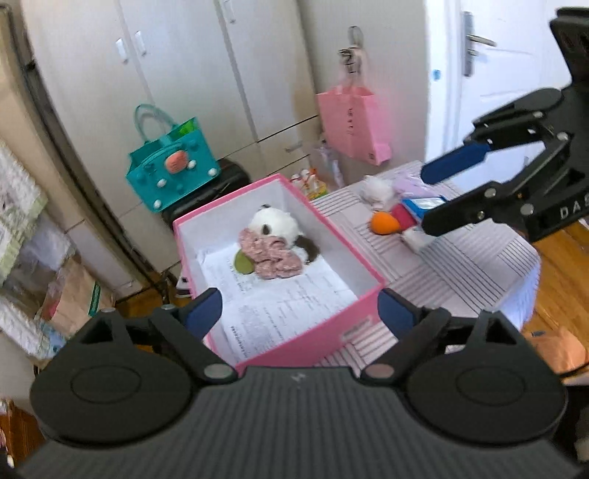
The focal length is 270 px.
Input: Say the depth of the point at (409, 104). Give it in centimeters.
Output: 76.2 cm.
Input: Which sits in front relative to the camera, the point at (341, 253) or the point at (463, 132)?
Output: The point at (341, 253).
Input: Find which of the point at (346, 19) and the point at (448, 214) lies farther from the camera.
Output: The point at (346, 19).
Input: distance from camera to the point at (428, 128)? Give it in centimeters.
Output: 74.3 cm.
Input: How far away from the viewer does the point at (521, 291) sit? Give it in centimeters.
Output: 35.7 cm.
